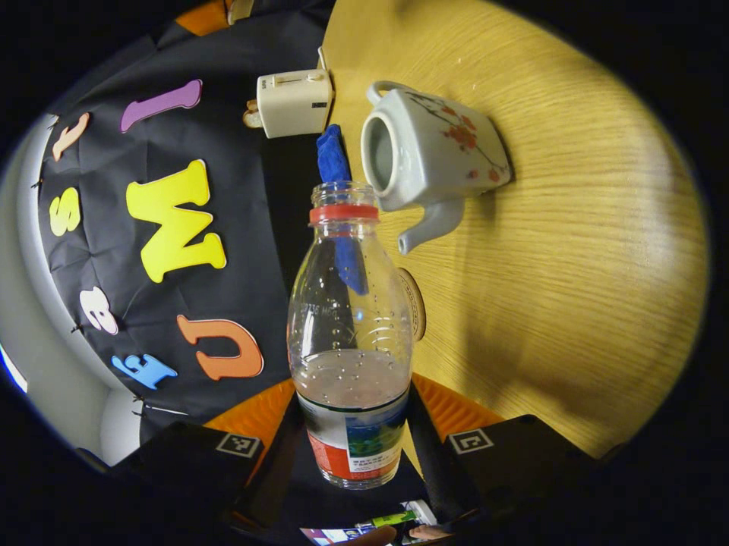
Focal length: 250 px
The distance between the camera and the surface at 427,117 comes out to 0.073 m.
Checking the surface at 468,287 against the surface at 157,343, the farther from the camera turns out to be the surface at 157,343.
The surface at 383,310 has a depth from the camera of 0.095 m.
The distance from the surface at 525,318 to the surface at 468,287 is 0.053 m.
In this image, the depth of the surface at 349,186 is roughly 0.095 m.
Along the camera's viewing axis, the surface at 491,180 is 0.090 m out.
